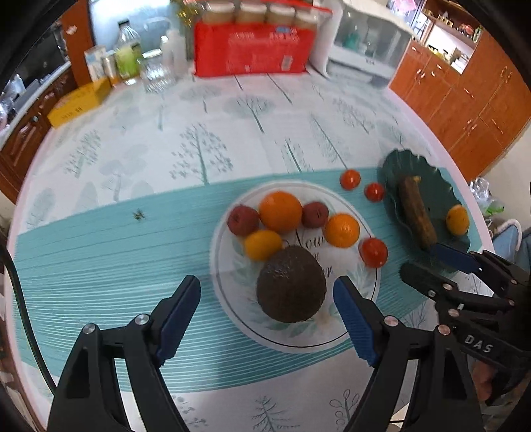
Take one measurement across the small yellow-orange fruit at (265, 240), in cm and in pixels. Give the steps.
Actual size ≈ 3.6 cm
Opposite edges: (246, 255), (276, 233)
Size in the image = √((276 − 246)² + (255 − 233)²) = 37 px
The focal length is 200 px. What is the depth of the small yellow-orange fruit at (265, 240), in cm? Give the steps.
Distance from the camera = focal length × actual size / size in the image = 200 × 3.6 / 37 = 19.5 cm
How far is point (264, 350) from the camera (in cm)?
17.2
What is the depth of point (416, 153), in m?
0.358
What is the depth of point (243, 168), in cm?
26.1
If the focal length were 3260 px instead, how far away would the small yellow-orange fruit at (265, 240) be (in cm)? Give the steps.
Distance from the camera = focal length × actual size / size in the image = 3260 × 3.6 / 37 = 317.2 cm
